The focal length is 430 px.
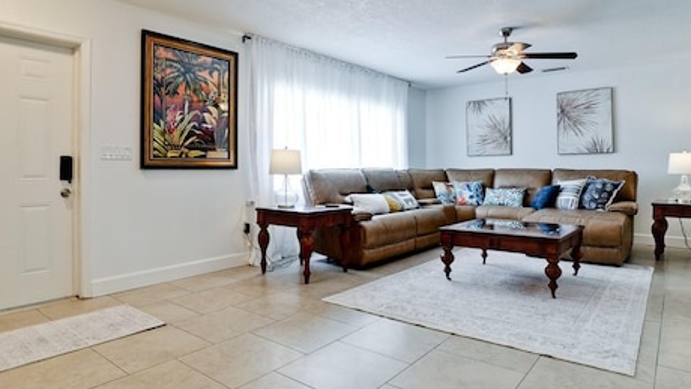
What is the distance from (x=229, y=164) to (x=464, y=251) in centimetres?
282

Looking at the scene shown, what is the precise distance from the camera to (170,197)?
3860 mm

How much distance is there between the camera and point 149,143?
12.0 ft

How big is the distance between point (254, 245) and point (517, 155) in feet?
14.1

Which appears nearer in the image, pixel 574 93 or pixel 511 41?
pixel 511 41

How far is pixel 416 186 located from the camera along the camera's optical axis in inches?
247

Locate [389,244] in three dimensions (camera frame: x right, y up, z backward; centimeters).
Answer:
(45, -50, -447)

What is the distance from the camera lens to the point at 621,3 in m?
3.44

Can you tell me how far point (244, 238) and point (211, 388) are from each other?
8.28 ft

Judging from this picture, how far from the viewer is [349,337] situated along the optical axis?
2.61 metres

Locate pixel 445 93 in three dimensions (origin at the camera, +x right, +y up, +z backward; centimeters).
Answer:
(170, 173, -722)

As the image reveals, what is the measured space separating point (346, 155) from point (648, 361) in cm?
393

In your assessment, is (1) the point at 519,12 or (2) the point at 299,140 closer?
(1) the point at 519,12

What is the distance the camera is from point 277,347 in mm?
2452

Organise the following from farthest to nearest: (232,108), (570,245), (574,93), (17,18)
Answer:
(574,93), (232,108), (570,245), (17,18)

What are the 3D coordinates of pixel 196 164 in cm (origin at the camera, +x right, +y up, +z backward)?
(-139, 29, -399)

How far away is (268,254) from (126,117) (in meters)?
1.93

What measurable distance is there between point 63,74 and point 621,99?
633 centimetres

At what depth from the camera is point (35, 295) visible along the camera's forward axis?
3.25 m

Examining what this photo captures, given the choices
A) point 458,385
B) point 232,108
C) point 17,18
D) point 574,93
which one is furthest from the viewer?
point 574,93

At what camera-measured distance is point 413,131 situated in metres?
7.17

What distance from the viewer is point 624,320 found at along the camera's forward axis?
2.81 meters

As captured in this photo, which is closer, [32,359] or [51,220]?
[32,359]
